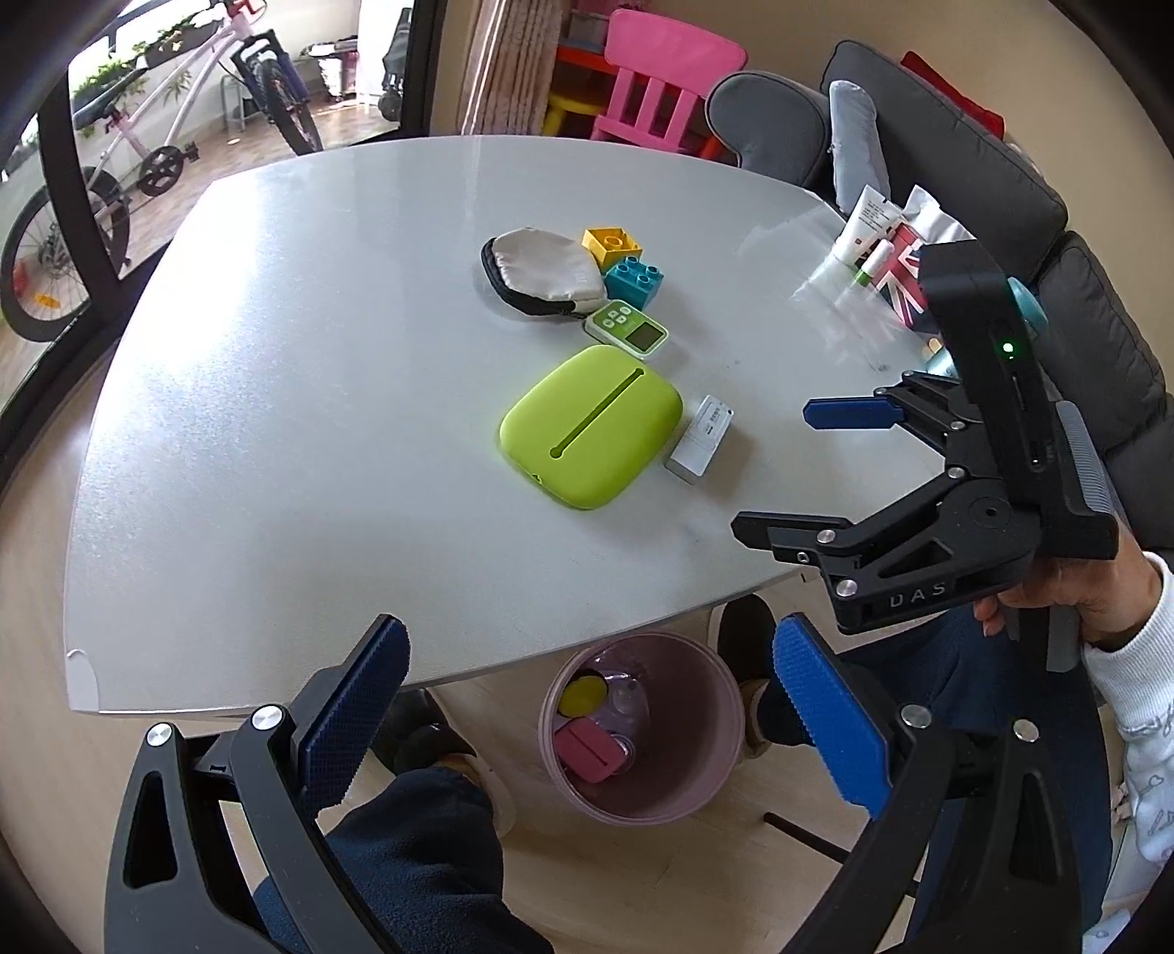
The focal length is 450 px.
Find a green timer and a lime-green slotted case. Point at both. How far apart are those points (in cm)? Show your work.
Green timer: pixel (621, 326), depth ≈ 26.7 cm
Lime-green slotted case: pixel (601, 415), depth ≈ 22.0 cm
Offset in the image plane ≈ 6.8 cm
Depth offset = 26.7 − 22.0 = 4.7 cm
Total distance = √(offset in the image plane² + depth offset²) = √(6.8² + 4.7²) = 8.3 cm
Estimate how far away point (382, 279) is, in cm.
25.2
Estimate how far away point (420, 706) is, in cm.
49.0
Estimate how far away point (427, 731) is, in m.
0.461
